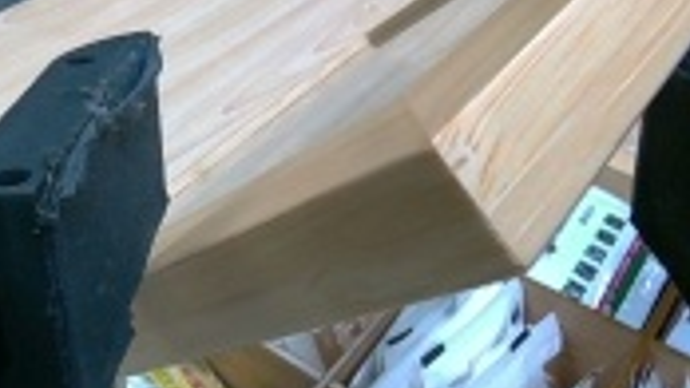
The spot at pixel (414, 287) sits 8.8 cm from the camera.
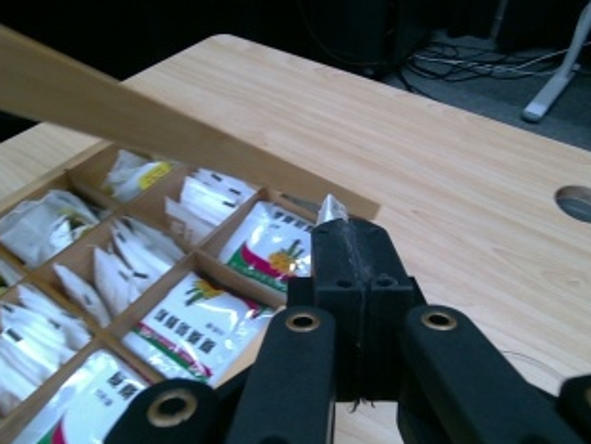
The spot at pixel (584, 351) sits 27.4 cm from the camera.
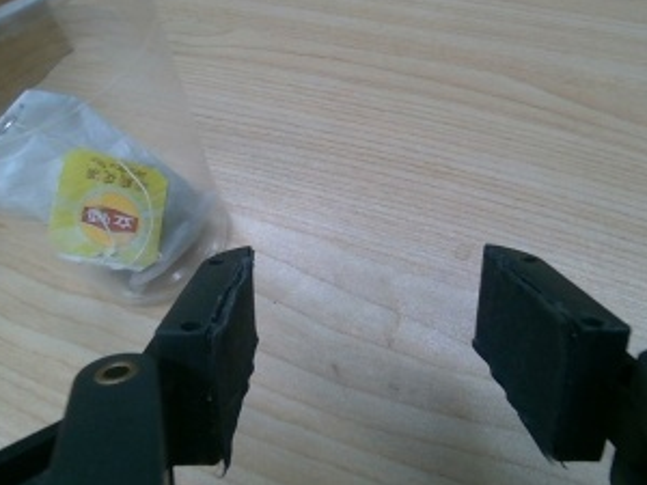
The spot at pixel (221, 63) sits 21.2 cm from the camera.
